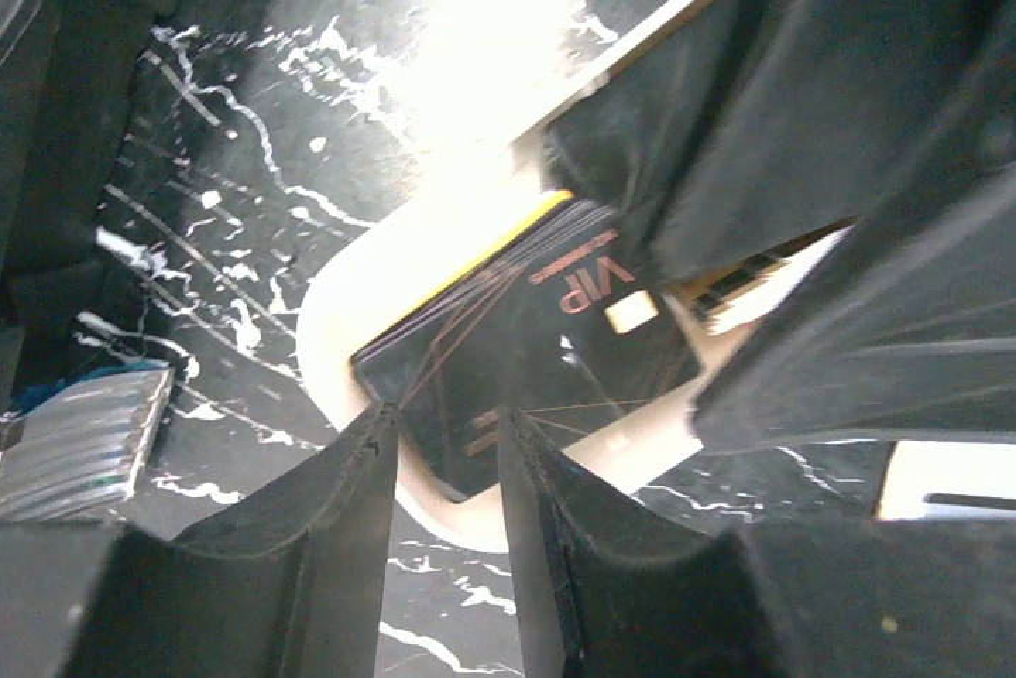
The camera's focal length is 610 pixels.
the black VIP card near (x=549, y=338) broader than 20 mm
Yes.
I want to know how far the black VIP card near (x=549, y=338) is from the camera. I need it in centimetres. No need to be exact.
Looks like 17 cm.
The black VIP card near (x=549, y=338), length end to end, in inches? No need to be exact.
Estimated 3 in.
